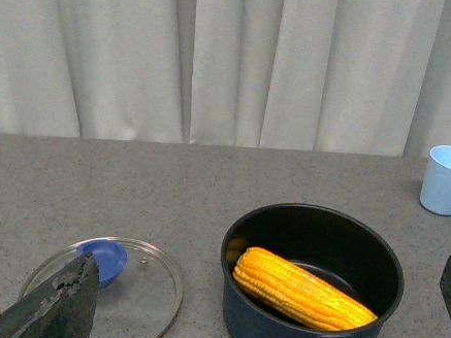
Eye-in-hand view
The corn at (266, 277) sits 29.9 cm from the gripper's fingertips.
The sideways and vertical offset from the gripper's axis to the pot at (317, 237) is 9.0 cm right and 20.8 cm down.
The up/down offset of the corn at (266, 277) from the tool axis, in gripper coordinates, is 20.0 cm down.
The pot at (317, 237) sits 37.3 cm from the gripper's fingertips.
